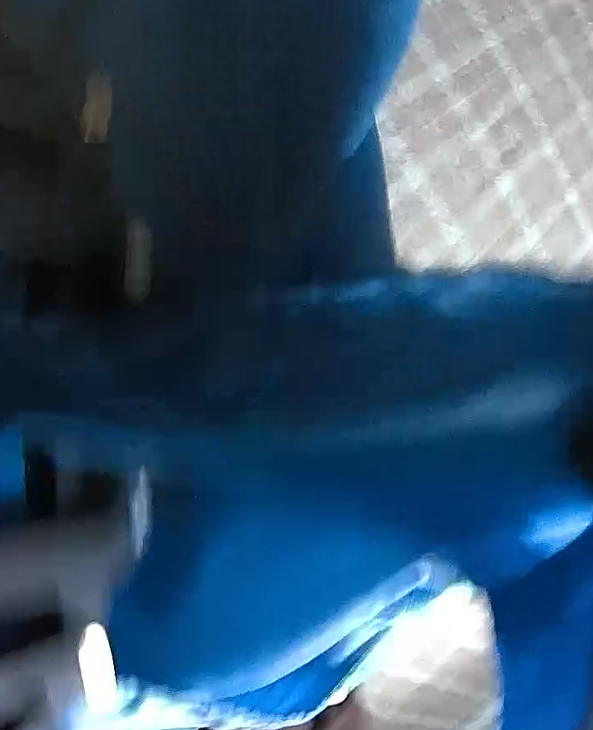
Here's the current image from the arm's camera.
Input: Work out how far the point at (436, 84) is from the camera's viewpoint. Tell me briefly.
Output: About 24.9 centimetres from the camera.
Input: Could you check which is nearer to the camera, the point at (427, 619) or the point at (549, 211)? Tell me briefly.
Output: Looks like the point at (549, 211).
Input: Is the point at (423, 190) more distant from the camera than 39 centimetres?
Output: no
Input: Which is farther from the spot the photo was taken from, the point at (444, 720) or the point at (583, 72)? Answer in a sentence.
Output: The point at (444, 720) is the farther one.
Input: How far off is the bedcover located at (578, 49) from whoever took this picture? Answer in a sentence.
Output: That's 27.5 centimetres.
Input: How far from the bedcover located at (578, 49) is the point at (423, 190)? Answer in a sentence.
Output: I'd say 18.0 centimetres.
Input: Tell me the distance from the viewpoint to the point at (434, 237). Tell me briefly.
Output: Somewhere near 27.6 centimetres.
